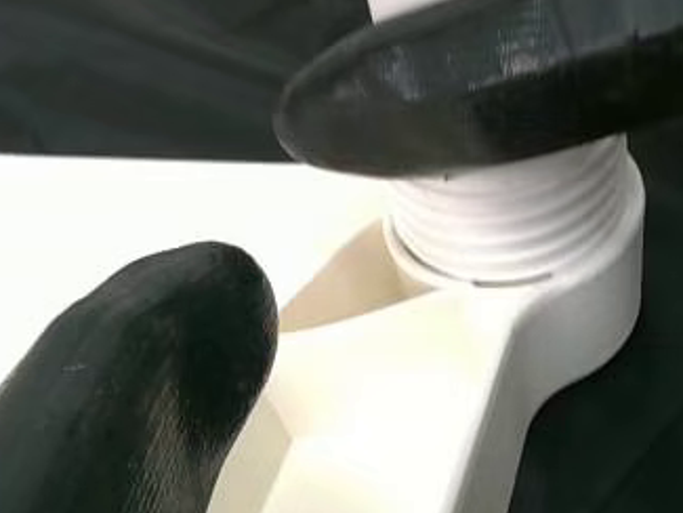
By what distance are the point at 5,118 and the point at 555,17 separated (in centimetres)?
26.1

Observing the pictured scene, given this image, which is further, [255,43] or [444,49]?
[255,43]

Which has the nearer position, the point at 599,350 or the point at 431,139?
the point at 431,139

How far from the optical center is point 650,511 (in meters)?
0.18

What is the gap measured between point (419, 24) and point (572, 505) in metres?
0.11

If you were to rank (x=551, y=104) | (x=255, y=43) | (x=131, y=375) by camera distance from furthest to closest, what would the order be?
(x=255, y=43) → (x=551, y=104) → (x=131, y=375)

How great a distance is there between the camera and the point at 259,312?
9.6 centimetres

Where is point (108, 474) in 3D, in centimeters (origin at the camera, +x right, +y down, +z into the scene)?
(-1.7, 1.6, 6.6)

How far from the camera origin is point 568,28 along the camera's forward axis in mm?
113

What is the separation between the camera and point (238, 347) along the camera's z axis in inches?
3.59

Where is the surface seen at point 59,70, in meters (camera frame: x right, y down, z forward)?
(-0.107, -0.072, 0.342)

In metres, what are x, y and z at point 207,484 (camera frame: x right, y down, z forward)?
(-0.013, 0.022, 0.087)

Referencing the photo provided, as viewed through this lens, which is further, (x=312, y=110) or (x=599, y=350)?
(x=599, y=350)

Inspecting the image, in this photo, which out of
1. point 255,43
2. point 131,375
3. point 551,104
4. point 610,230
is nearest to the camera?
point 131,375

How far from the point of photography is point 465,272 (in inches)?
6.73

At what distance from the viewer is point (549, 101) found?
0.12 metres

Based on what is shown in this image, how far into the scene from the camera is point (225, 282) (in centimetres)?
9.0

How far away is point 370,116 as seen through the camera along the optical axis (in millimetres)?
128

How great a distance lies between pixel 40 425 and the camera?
6.5 centimetres

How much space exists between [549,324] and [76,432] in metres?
0.12

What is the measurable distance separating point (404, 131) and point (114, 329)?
0.06 m

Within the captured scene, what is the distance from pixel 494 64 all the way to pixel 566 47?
0.01 metres

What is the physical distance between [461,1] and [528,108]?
0.73 inches
